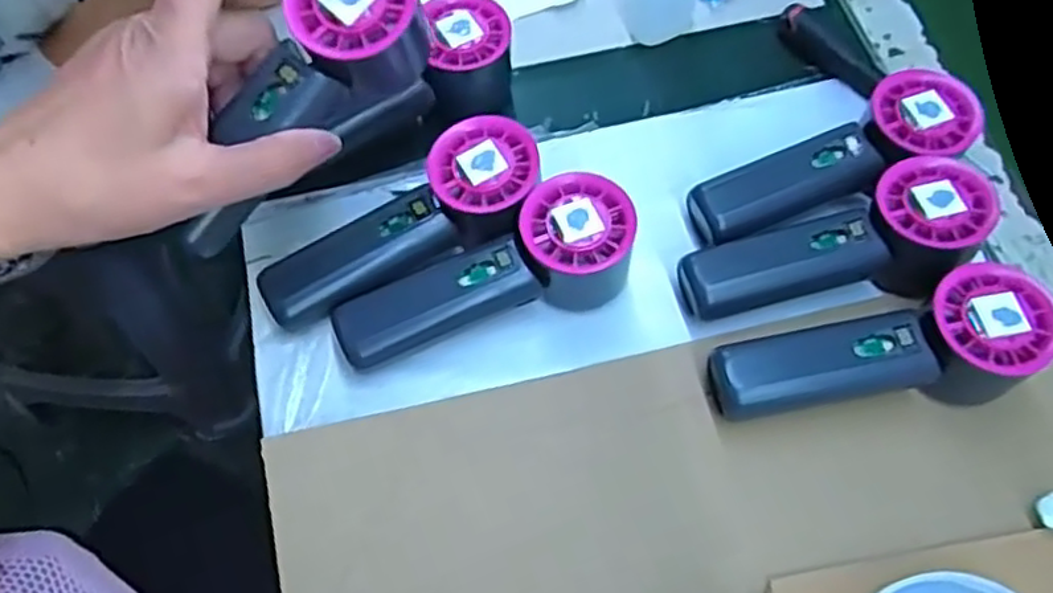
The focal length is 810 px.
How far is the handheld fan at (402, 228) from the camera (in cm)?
42.3
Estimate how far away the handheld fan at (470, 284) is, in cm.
41.1
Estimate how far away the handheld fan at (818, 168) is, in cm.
44.8
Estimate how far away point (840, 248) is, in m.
0.394
